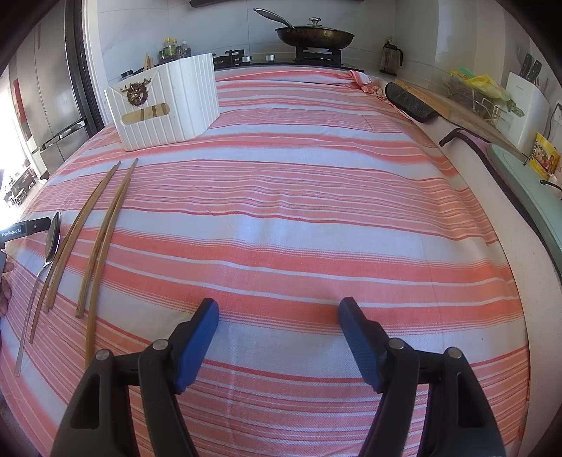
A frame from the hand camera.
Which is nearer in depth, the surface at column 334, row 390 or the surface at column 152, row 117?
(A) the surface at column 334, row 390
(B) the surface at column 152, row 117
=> A
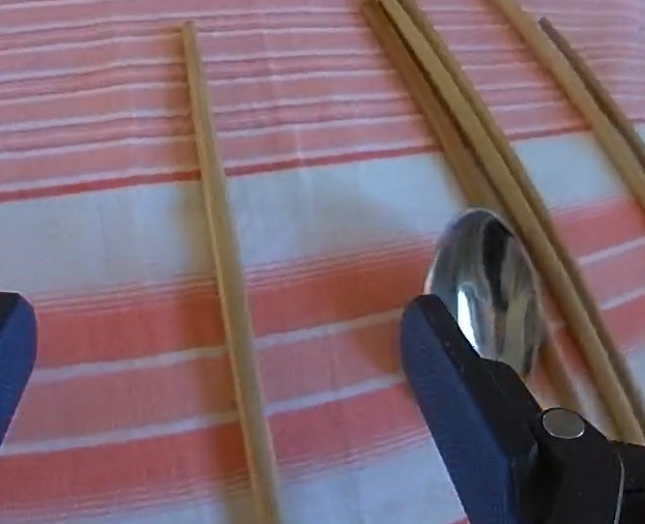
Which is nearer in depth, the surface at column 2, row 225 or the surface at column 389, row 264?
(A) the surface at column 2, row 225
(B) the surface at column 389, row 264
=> A
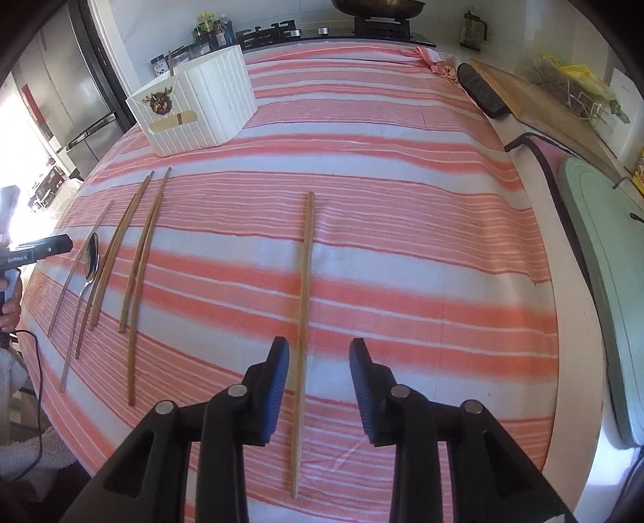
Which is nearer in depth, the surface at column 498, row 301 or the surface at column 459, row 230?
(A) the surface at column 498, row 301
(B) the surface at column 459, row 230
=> A
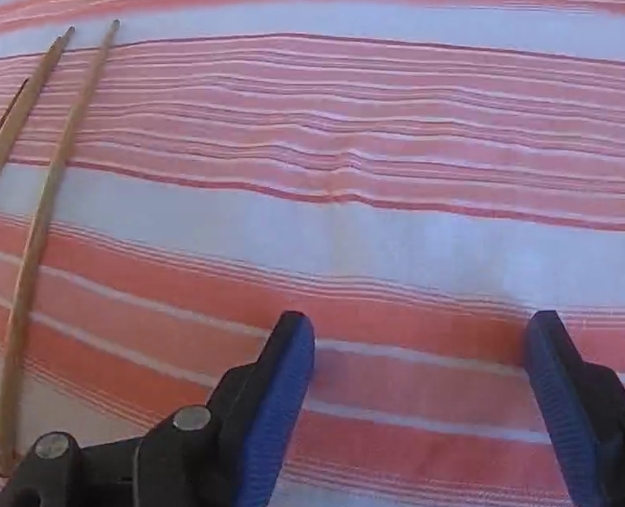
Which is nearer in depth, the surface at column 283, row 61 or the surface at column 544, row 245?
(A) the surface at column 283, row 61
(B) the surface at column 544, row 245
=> B
